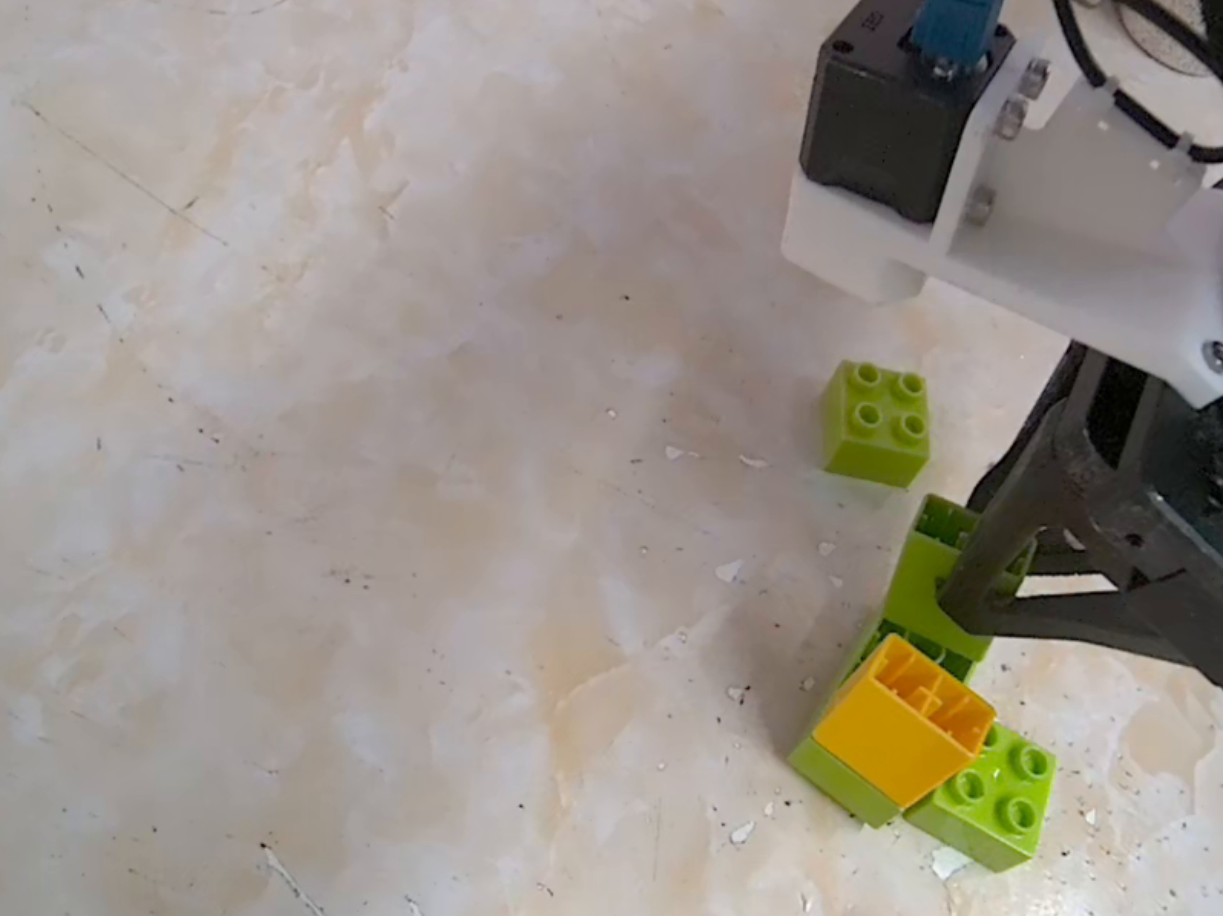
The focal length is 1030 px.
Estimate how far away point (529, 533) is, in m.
0.32
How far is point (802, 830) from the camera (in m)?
0.29
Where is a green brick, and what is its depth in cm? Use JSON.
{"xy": [987, 812], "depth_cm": 28.7}
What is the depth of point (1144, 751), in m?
0.33
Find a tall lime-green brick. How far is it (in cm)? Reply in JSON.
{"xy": [875, 411], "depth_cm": 34.1}
